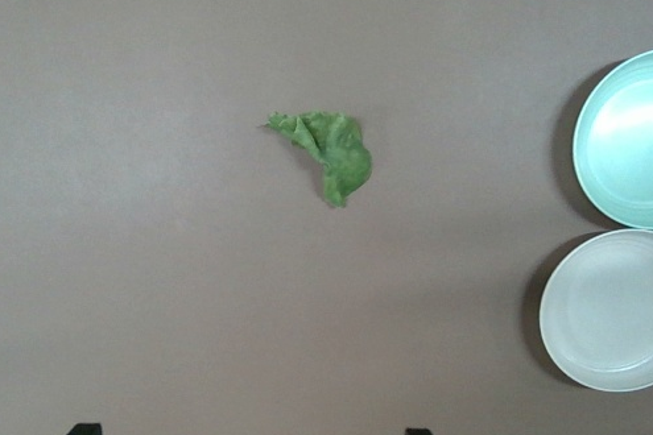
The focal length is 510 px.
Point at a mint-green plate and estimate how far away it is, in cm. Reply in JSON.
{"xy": [639, 141], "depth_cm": 58.3}
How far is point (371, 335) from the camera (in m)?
0.637
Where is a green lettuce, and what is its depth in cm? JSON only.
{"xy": [330, 136], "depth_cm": 56.6}
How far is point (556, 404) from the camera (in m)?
0.642
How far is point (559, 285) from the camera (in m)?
0.610
